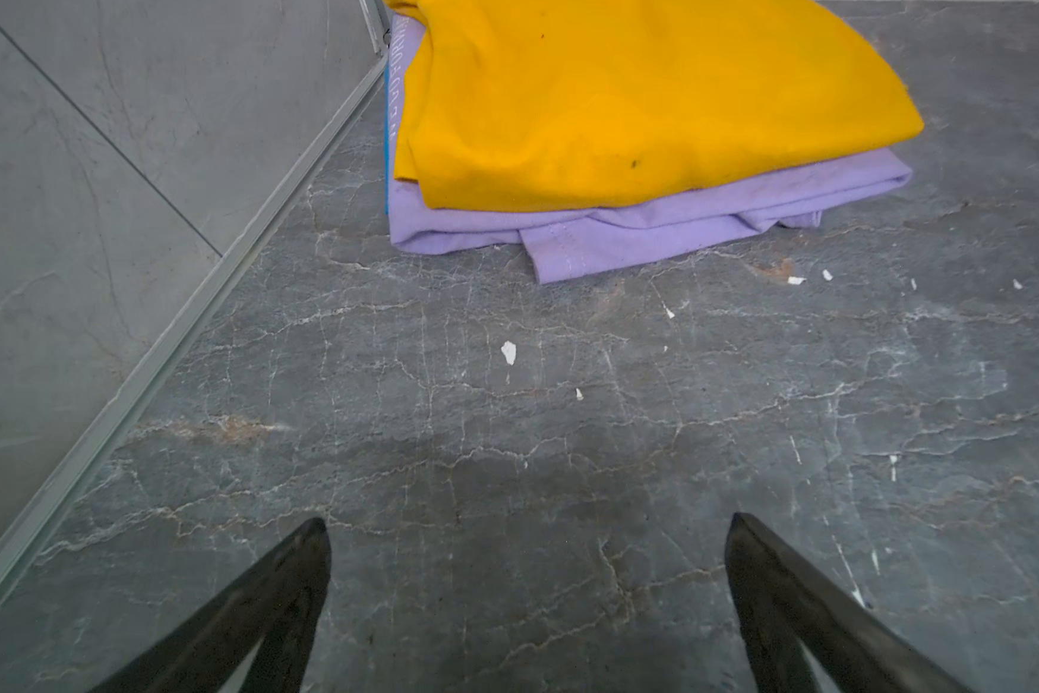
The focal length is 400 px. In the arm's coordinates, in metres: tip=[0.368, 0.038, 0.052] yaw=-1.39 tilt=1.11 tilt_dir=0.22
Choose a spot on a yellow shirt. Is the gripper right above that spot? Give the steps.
Yellow shirt: pixel (590, 92)
Going straight down, the gripper lands at: (538, 570)
Offset right in the picture ≈ 0.027 m
Offset up in the picture ≈ 0.144 m
Picture right, in the arm's axes = (cos(yaw), sin(yaw)) = (cos(-1.39), sin(-1.39)) = (0.180, -0.984)
Picture up, in the arm's axes = (-sin(yaw), cos(yaw)) = (0.984, 0.180)
Move = offset right * picture right + offset up * picture up = 0.027 * (0.180, -0.984) + 0.144 * (0.984, 0.180) = (0.147, -0.001) m
Target = tip + move = (0.368, 0.038) + (0.147, -0.001) = (0.515, 0.037) m
Length of the move = sqrt(0.147^2 + (-0.001)^2) = 0.147 m
Lined up (within 0.02 m)? 0.147 >= 0.02, so no
